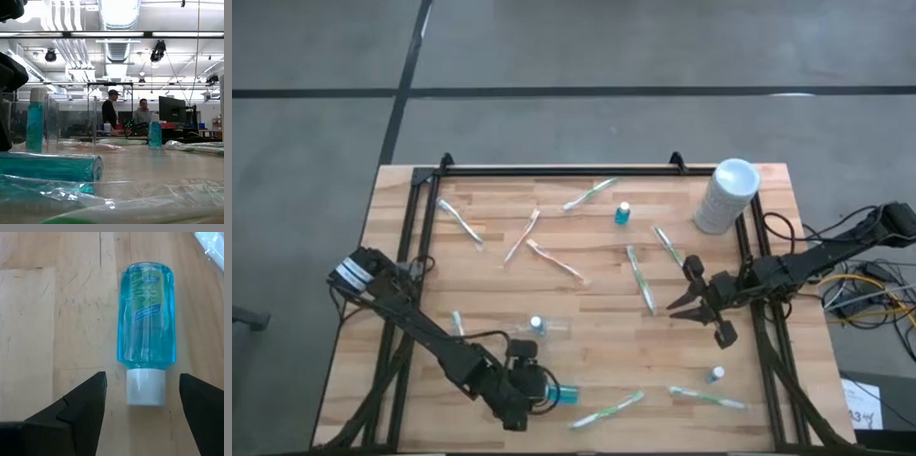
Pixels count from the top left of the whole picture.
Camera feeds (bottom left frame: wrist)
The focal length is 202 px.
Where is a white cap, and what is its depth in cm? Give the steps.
Position in the image: (146, 385)
Opposite edges: (126, 387), (165, 387)
Span in pixels = 165 − 126 = 39 px
True span ≈ 2.2 cm
Depth = focal length × true span ÷ span in pixels = 202 × 2.2 ÷ 39 = 11.4 cm
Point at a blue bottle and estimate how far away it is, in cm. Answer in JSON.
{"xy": [146, 319], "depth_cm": 11.9}
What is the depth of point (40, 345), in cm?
13.5
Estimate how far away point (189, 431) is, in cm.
12.0
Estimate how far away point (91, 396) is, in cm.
7.7
